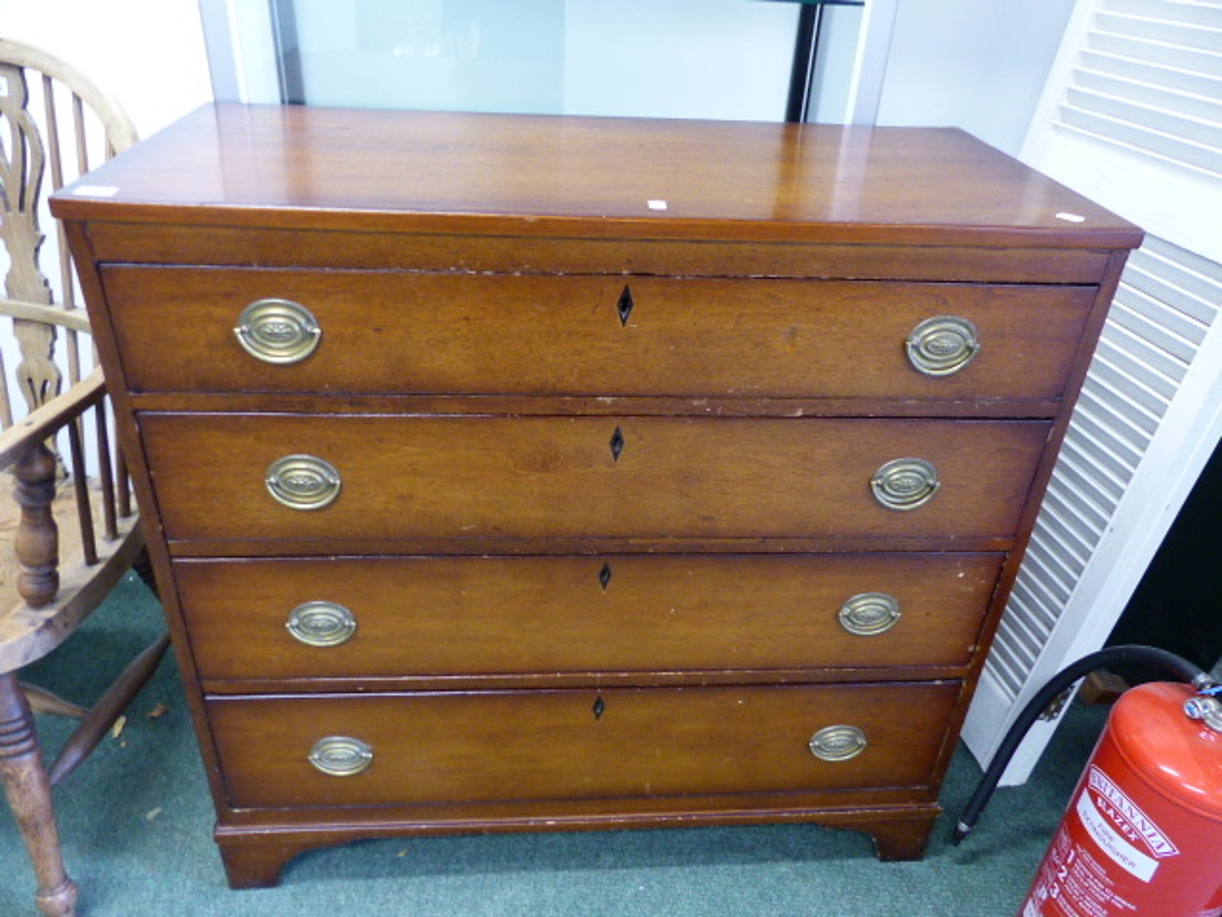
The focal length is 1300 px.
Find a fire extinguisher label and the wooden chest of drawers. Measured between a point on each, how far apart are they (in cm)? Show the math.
Fire extinguisher label: at (1121, 828), depth ~ 132.7 cm
Wooden chest of drawers: at (581, 457), depth ~ 126.2 cm
Difference in the image plane ~ 66.8 cm
Depth difference = 132.7 - 126.2 = 6.5 cm
Straight-line distance = sqrt(difference in the image plane**2 + depth difference**2) = sqrt(66.8**2 + 6.5**2) = 67.1 cm
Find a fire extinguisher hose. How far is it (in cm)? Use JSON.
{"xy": [1047, 700], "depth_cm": 153.6}
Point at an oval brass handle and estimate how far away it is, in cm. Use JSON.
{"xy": [277, 331], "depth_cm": 116.4}
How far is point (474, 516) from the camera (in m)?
1.285
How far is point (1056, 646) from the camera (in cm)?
160.5
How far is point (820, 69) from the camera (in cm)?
160.7
